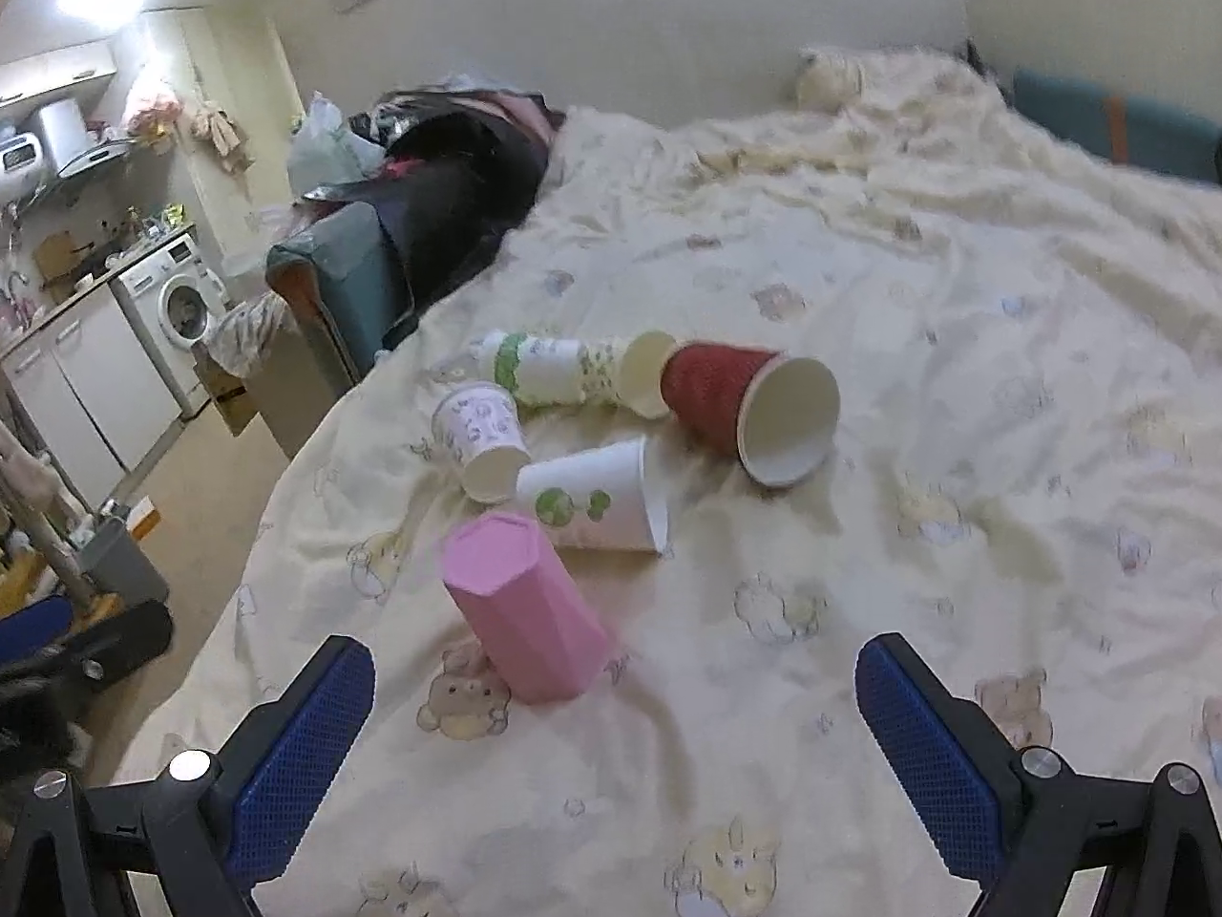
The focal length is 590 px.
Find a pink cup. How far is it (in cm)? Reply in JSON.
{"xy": [544, 641], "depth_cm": 27.5}
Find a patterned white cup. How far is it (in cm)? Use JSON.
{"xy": [475, 426], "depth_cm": 41.2}
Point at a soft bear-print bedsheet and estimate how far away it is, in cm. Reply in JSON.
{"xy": [1106, 478], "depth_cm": 28.5}
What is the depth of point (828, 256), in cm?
62.6
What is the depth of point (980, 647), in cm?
25.1
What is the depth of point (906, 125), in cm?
96.6
